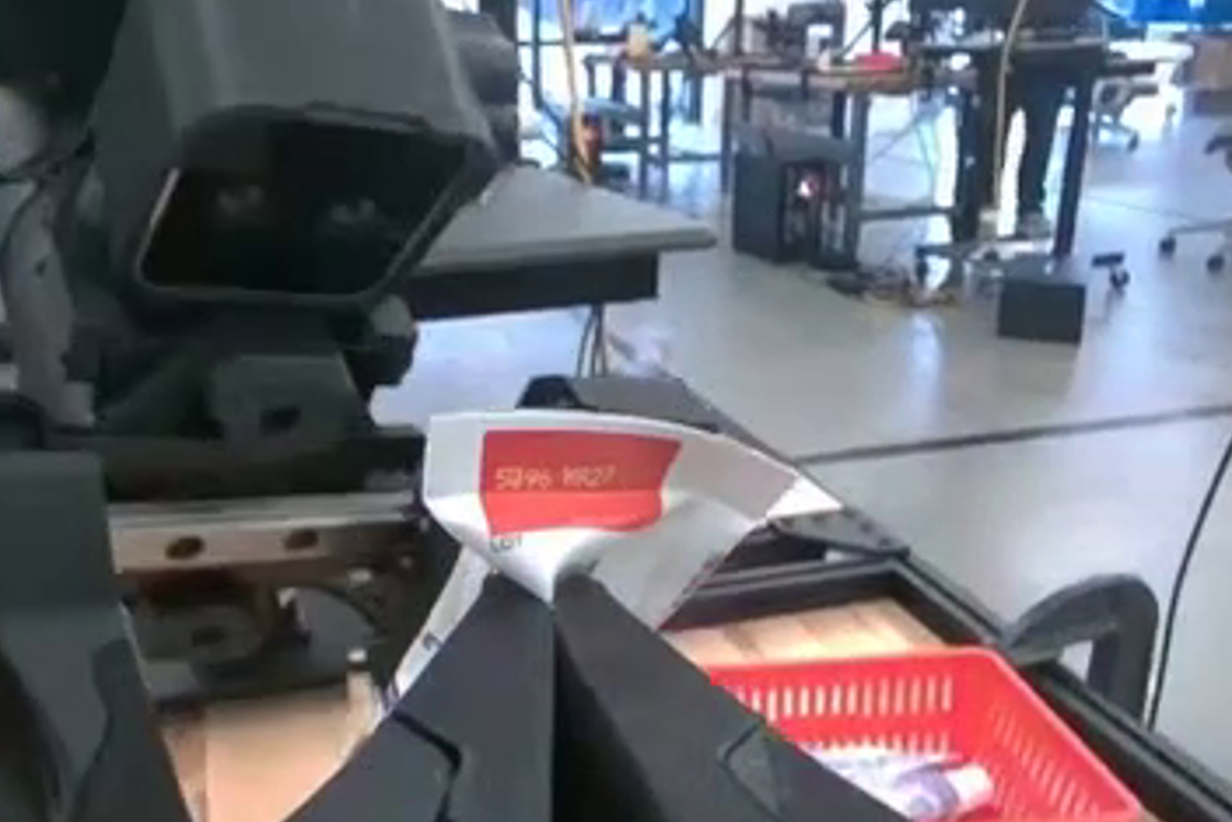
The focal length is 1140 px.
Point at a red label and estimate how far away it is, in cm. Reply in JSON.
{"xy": [565, 477], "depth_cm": 11.4}
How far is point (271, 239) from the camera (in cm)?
17.4
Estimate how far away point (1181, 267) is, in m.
4.692
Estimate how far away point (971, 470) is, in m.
2.859
